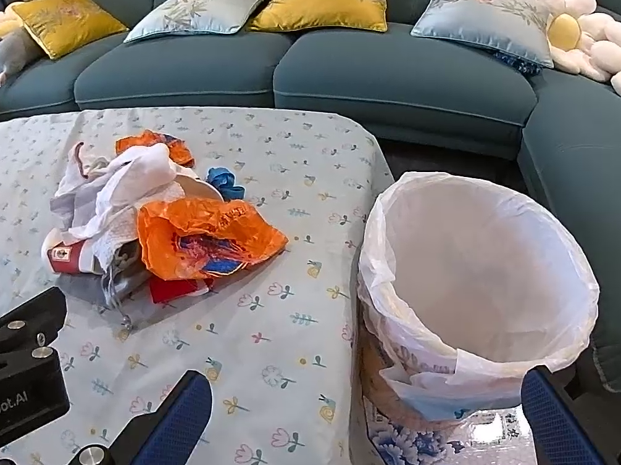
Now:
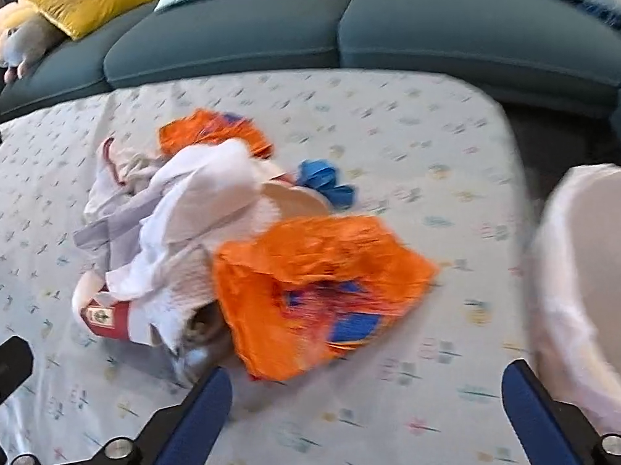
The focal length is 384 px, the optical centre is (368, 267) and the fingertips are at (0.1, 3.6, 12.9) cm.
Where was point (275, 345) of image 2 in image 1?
[166, 261]
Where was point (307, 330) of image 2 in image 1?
[188, 260]
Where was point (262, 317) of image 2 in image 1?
[160, 246]
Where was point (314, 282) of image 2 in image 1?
[199, 234]
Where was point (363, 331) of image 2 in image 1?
[228, 268]
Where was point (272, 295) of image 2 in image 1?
[170, 239]
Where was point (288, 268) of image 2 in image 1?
[183, 224]
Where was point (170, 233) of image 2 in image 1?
[115, 197]
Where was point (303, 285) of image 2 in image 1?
[191, 234]
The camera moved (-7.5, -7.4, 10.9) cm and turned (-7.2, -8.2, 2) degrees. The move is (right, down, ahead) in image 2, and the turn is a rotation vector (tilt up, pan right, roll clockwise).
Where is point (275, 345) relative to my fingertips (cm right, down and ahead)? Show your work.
Same point in image 1: (166, 261)
Lens distortion: large, but it has little effect on this depth
With the camera's turn undone = (166, 261) rotated by (7.2, 8.2, -2) degrees = (229, 220)
Shift in y = 220 - 345 = -125 px
Pixels from centre = 220 - 267 = -47 px
Depth = (focal length · move down - pixels from centre · move ahead) / shift = (384 · (-7.4) - (-47) · 10.9) / (-125) = (-2841.6 - (-512.3)) / (-125) = -2329.3 / (-125) = 18.6 cm
Right of the camera ≈ -4.7 cm
Down from the camera ≈ 3.9 cm
From the fingertips = (right, down, depth) - fingertips = (-4.7, 3.9, 18.6) - (0.1, 3.6, 12.9) = (-4.8, 0.3, 5.7) cm
Between the fingers? no
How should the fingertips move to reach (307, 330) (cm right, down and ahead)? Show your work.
Same point in image 1: (188, 260)
Lens distortion: large, but it has little effect on this depth
With the camera's turn undone = (188, 260) rotated by (7.2, 8.2, -2) degrees = (249, 218)
Shift in y = 218 - 330 = -112 px
Pixels from centre = 218 - 267 = -49 px
Depth = (focal length · move down - pixels from centre · move ahead) / shift = (384 · (-7.4) - (-49) · 10.9) / (-112) = (-2841.6 - (-534.1)) / (-112) = -2307.5 / (-112) = 20.6 cm
Right of the camera = (x - centre x) · depth / focal length = (307 - 368) · 20.6 / 384 = -3.3 cm
Down from the camera = (y - centre y) · depth / focal length = (330 - 267) · 20.6 / 384 = 3.4 cm
From the fingertips = (right, down, depth) - fingertips = (-3.3, 3.4, 20.6) - (0.1, 3.6, 12.9) = (-3.4, -0.2, 7.7) cm
Between the fingers? no
